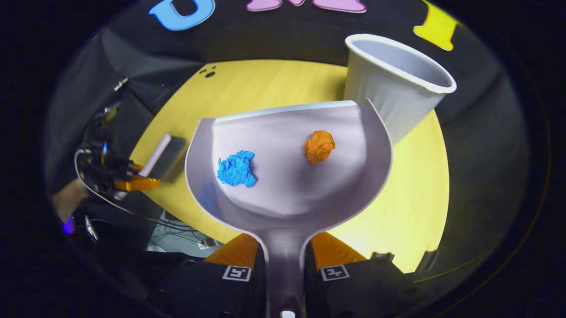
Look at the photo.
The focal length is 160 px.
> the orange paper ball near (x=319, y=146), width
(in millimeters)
27 mm
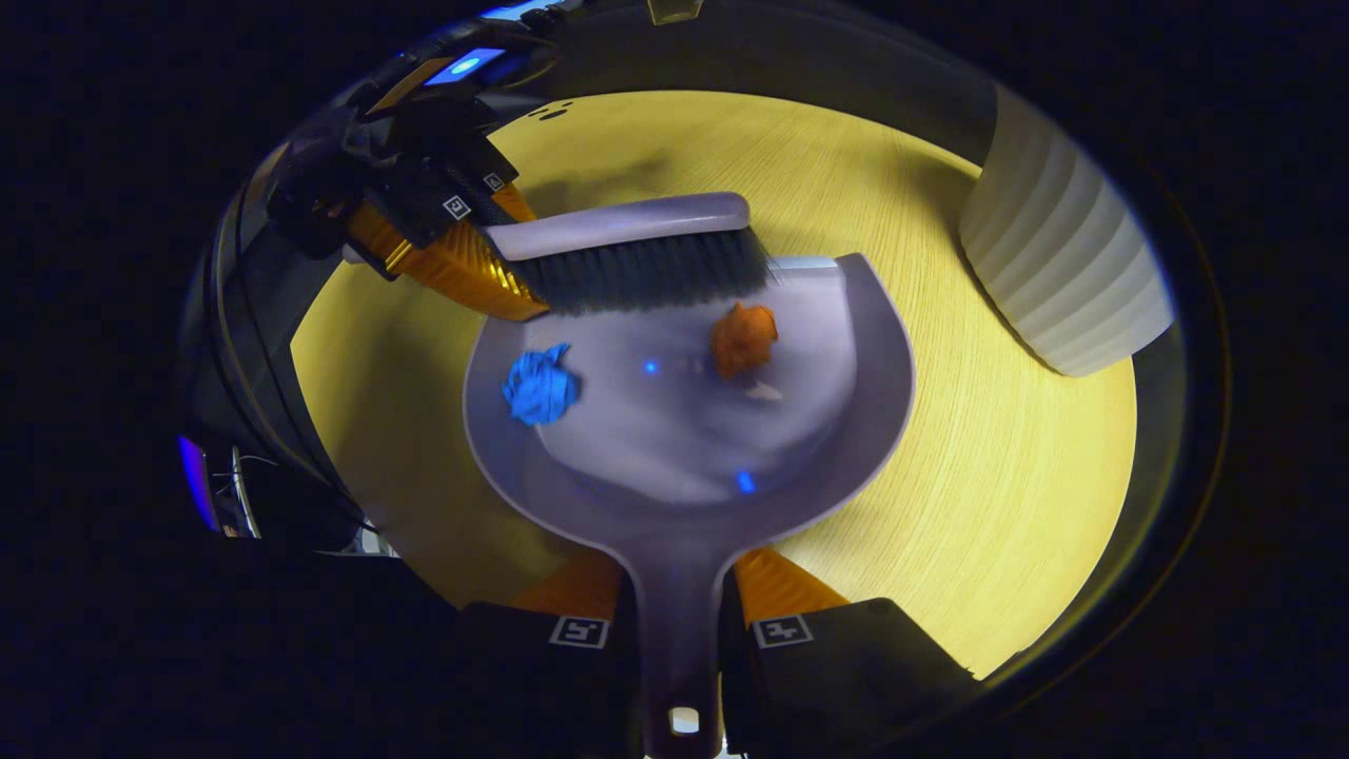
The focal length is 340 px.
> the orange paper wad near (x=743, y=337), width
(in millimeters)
33 mm
